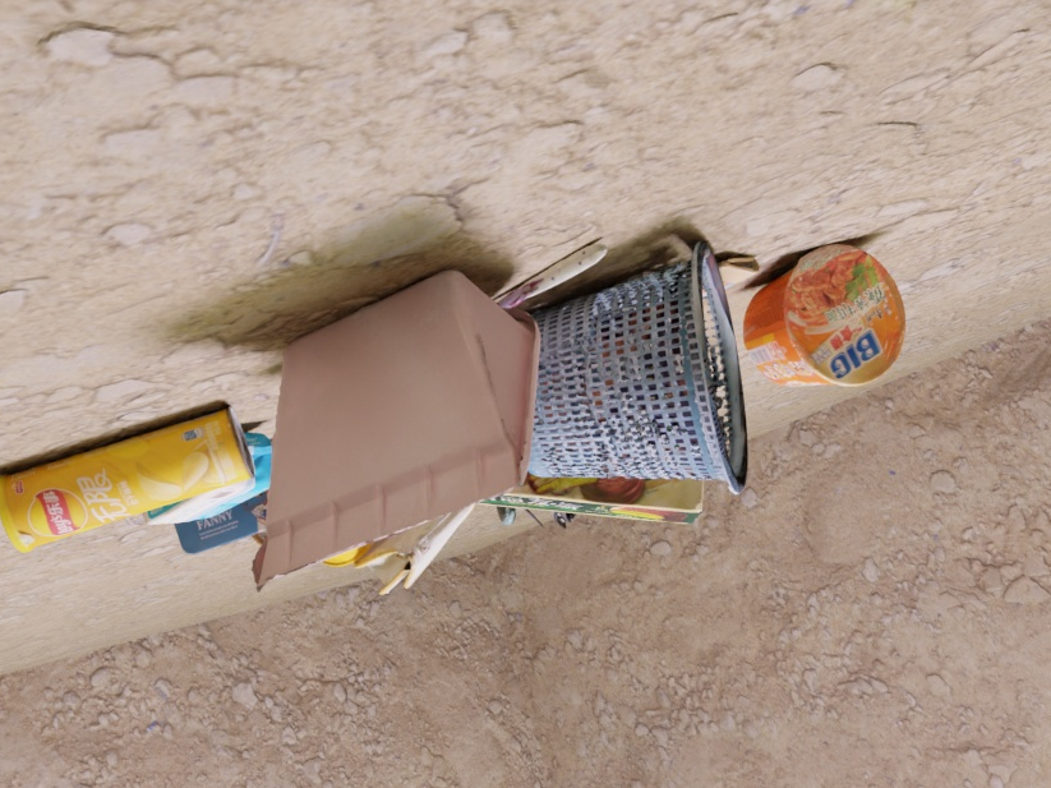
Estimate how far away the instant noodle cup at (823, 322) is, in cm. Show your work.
Opposite edges: (743, 316), (905, 316)
Real size ~ 17.5 cm
Apparent size = 905 - 743 = 162 px
Focal length ~ 1170 px
Depth = focal length * real size / apparent size = 1170 * 17.5 / 162 = 126.4 cm
